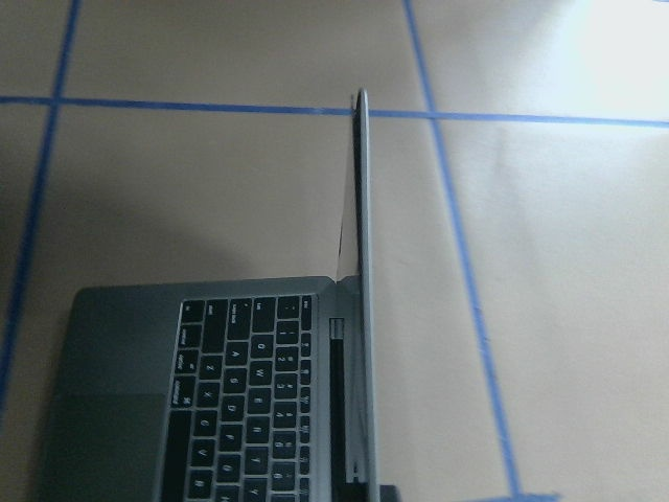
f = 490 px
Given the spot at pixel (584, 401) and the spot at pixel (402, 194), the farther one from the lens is the spot at pixel (402, 194).
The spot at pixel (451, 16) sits 647 mm from the camera.
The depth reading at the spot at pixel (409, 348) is 434 mm.
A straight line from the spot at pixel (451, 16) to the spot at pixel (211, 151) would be 384 mm long.
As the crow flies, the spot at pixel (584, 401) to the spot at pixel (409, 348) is 168 mm.
